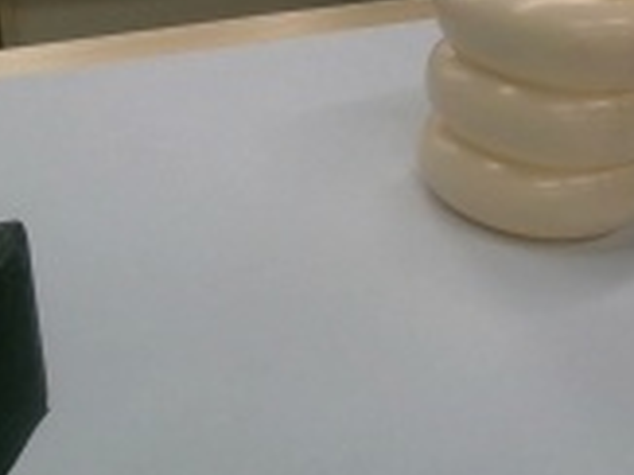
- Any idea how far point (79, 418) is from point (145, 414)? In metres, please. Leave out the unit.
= 0.018
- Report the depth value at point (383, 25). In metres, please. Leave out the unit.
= 0.558
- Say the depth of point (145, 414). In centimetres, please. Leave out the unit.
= 24.8
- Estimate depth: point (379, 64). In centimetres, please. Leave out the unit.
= 49.3
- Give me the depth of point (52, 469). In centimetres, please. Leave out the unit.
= 22.9
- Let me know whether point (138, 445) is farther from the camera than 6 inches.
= Yes.
